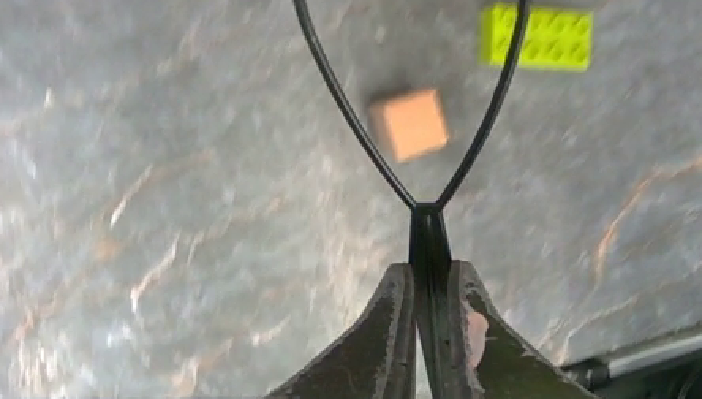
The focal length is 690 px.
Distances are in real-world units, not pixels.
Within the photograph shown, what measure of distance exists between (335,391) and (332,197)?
0.306 meters

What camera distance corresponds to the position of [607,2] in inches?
16.11

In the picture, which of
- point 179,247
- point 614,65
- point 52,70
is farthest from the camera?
point 614,65

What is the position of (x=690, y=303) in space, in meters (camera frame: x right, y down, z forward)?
(0.241, 0.074, 0.458)

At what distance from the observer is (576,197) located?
42.4 centimetres

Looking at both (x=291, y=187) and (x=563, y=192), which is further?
(x=563, y=192)

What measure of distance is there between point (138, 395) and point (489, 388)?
1.093ft

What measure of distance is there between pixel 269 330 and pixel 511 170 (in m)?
0.170

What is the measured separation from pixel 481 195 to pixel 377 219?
0.066m

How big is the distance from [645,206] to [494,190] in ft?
0.375

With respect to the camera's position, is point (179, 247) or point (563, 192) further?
point (563, 192)

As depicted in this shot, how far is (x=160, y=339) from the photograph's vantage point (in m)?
0.377

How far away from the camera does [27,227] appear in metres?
0.354

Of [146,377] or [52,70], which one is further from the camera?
[146,377]

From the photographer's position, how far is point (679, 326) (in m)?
0.459

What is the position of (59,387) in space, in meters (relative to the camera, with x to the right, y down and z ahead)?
(-0.146, 0.095, 0.369)

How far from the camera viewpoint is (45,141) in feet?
1.147

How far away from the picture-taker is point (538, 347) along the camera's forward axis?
0.433m

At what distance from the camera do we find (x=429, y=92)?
390 mm

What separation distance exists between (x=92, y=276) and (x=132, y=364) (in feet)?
0.169

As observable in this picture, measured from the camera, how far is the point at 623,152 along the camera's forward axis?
428 mm

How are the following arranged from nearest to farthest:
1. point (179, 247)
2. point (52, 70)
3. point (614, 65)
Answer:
1. point (52, 70)
2. point (179, 247)
3. point (614, 65)

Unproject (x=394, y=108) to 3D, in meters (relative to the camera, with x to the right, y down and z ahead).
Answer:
(0.024, -0.047, 0.357)
